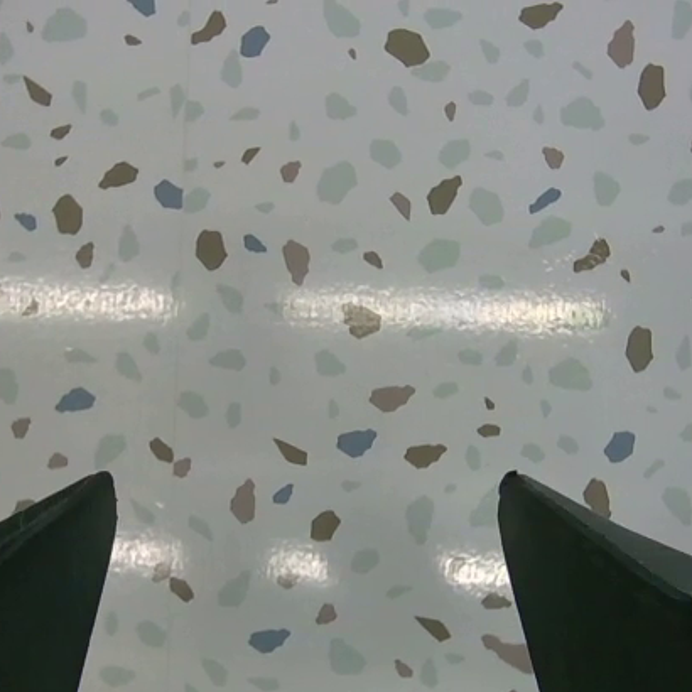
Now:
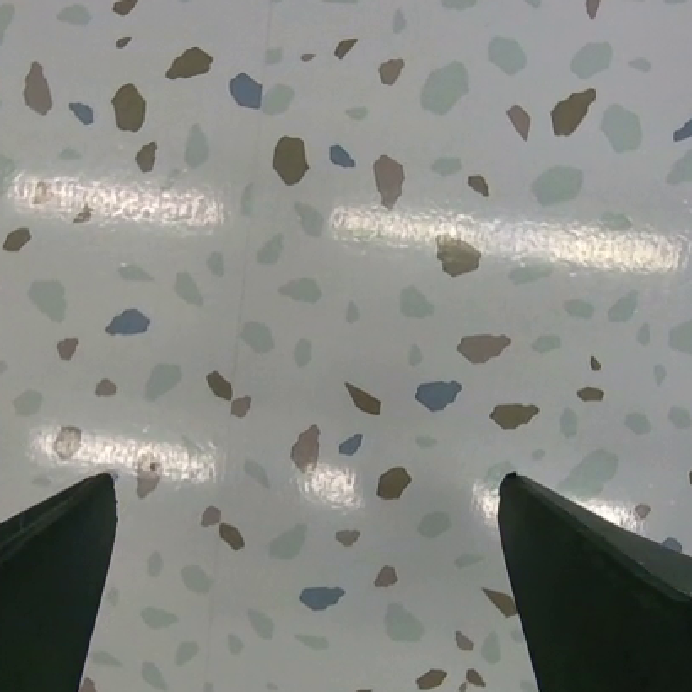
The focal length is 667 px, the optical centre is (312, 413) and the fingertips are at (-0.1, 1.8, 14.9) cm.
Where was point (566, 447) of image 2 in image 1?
[473, 479]
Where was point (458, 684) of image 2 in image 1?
out of view
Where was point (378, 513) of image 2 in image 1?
[314, 555]
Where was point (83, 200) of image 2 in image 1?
[30, 295]
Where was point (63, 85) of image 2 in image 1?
[9, 199]
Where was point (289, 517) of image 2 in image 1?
[233, 566]
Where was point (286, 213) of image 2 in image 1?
[210, 295]
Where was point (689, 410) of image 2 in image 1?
[575, 438]
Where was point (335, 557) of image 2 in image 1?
[278, 600]
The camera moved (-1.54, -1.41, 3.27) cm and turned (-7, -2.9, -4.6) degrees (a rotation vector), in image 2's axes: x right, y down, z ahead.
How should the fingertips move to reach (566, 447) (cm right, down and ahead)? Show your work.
Same point in image 1: (473, 479)
Lens distortion: small
Without the rotation = (473, 479) rotated by (7, 2.9, 4.6) degrees = (506, 412)
Shift in x = 506 - 566 = -60 px
Pixels from centre = 506 - 312 = 194 px
Depth = (focal length × move right - pixels from centre × move ahead) / shift = (667 × (-1.54) - 194 × 3.27) / (-60) = (-1027.18 - 634.38) / (-60) = -1661.56 / (-60) = 27.7 cm
Right of the camera = (x - centre x) × depth / focal length = (566 - 312) × 27.7 / 667 = 10.5 cm
Down from the camera = (y - centre y) × depth / focal length = (447 - 413) × 27.7 / 667 = 1.4 cm
From the fingertips = (right, down, depth) - fingertips = (10.5, 1.4, 27.7) - (-0.1, 1.8, 14.9) = (10.6, -0.4, 12.8) cm
If I closed now, would that point be between the fingertips? no
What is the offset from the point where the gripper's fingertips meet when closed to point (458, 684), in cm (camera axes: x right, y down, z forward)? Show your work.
Same point in image 1: out of view, so can't triangulate
Estimated depth ≈ 29.2 cm
Right of the camera = (x - centre x) × depth / focal length = (458 - 312) × 29.2 / 667 = 6.4 cm
Down from the camera = (y - centre y) × depth / focal length = (684 - 413) × 29.2 / 667 = 11.9 cm
From the fingertips = (right, down, depth) - fingertips = (6.4, 11.9, 29.2) - (-0.1, 1.8, 14.9) = (6.5, 10.1, 14.3) cm
If I closed now, would that point be between the fingertips? no
